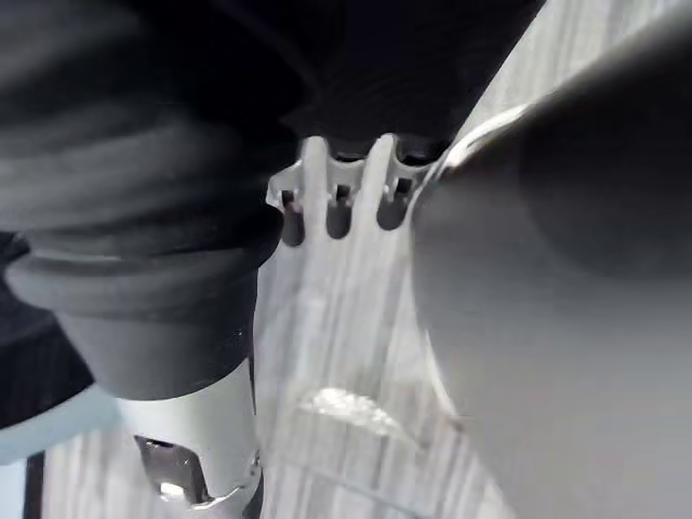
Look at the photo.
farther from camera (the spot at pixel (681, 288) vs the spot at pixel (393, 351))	the spot at pixel (393, 351)
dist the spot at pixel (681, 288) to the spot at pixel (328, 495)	761 millimetres
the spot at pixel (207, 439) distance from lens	77 millimetres
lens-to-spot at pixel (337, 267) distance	659 millimetres
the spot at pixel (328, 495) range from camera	689 millimetres
